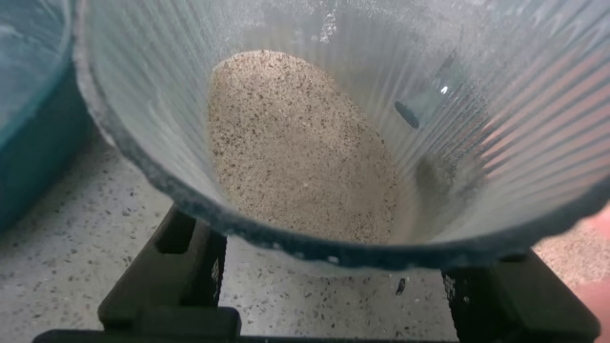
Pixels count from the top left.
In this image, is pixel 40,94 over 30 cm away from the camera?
No
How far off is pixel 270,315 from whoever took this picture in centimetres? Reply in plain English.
Pixel 270,315 sits 19.1 cm from the camera.
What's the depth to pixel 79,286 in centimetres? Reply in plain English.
The image puts pixel 79,286 at a depth of 18.4 cm.
